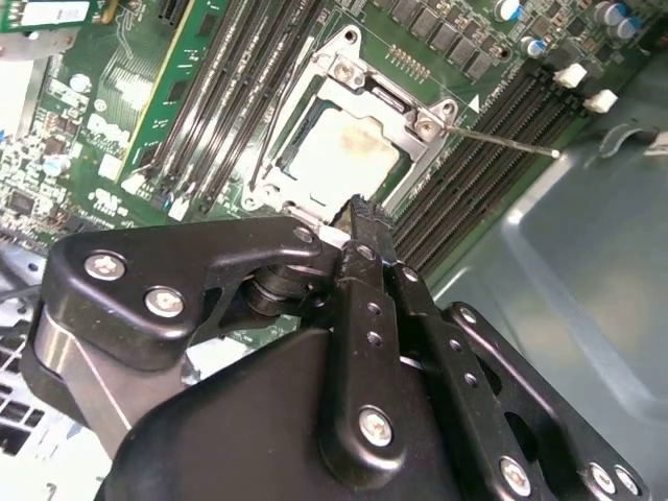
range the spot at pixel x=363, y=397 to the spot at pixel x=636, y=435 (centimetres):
10.8
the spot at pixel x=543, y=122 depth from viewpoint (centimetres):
19.6
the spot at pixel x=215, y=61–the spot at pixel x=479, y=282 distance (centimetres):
16.8
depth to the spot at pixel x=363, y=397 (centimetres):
6.6
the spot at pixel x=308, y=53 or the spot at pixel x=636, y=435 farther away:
spot at pixel x=308, y=53
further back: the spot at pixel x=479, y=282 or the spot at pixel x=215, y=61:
spot at pixel x=479, y=282
